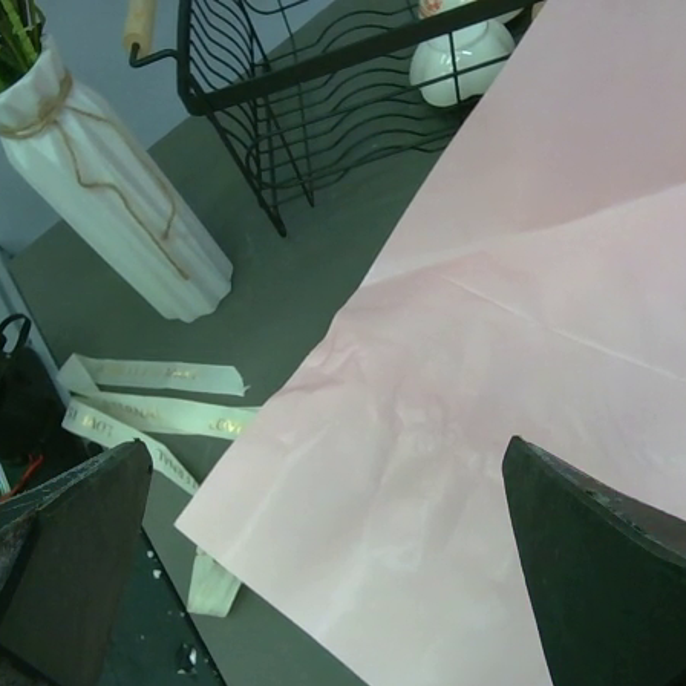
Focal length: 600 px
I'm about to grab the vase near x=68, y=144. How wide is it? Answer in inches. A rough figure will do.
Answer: Looks like 3in.
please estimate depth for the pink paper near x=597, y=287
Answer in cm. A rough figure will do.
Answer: It's roughly 43cm from the lens.
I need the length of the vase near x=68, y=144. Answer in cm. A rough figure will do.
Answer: close to 23cm
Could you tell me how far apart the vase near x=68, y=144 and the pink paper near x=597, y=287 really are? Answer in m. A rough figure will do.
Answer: I get 0.38m.
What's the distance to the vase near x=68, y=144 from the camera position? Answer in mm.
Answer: 388mm, roughly.
